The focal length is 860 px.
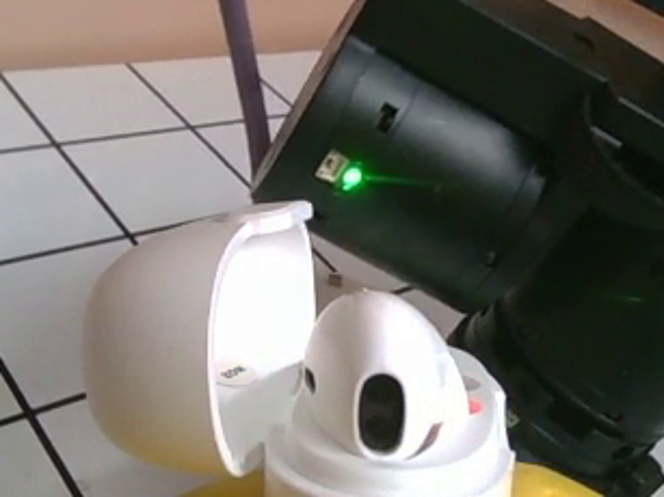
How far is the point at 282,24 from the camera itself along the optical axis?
29.95 inches

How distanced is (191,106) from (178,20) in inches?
3.80

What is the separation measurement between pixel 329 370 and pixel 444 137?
11.2 centimetres

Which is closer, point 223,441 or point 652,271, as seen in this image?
point 223,441

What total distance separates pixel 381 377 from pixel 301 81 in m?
0.670

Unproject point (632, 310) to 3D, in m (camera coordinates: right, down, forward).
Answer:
(0.067, 0.014, 0.190)

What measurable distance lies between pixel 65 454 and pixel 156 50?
1.345ft

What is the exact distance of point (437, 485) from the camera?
0.214 ft

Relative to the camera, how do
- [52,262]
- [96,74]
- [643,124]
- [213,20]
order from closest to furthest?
[643,124], [52,262], [96,74], [213,20]

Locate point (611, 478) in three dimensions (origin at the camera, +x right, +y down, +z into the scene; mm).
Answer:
(70, 58, 215)

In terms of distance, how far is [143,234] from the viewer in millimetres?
497

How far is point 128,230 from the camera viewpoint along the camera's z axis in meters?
0.497

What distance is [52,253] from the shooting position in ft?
1.516

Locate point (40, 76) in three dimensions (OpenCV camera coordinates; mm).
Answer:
(-208, -123, 609)

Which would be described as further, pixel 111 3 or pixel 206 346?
pixel 111 3

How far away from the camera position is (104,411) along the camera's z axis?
75mm

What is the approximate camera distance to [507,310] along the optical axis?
8.49 inches

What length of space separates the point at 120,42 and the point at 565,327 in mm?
542

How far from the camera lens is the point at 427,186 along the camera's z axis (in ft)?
0.578

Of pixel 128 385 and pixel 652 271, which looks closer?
pixel 128 385

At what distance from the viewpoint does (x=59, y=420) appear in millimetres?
378

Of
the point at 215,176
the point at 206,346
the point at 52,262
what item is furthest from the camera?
the point at 215,176
